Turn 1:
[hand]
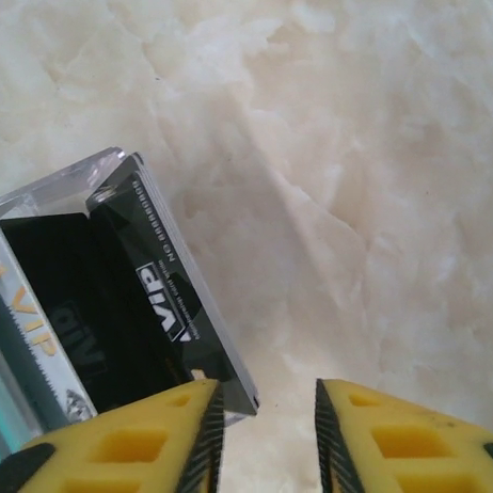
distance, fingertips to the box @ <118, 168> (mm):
90
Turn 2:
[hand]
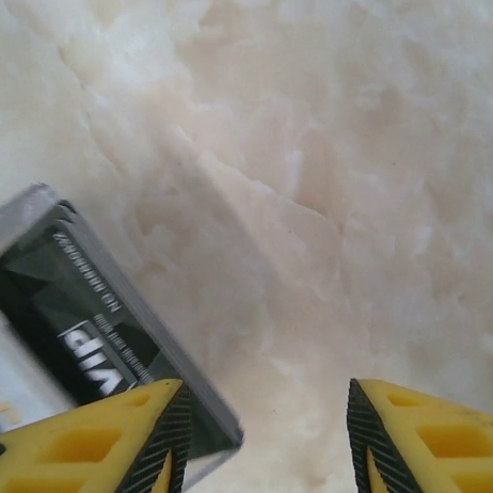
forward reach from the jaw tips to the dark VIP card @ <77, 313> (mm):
36
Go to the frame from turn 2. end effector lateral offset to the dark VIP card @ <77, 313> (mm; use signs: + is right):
-58
